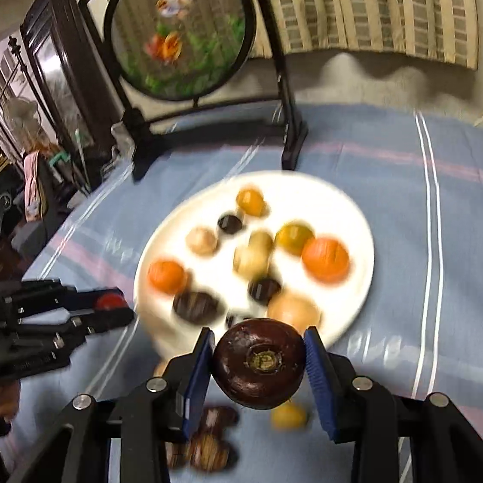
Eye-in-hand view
<question>To push the orange fruit at (325, 257) aside, should the gripper travel along the left or right part of the frame?</question>
<answer>Right.</answer>
<question>Suppose a depth-based mist overlay is applied to the picture. Which of the orange fruit at (325, 257) or the dark fruit at (258, 359) would be hidden less by the mist?</question>
<answer>The dark fruit.</answer>
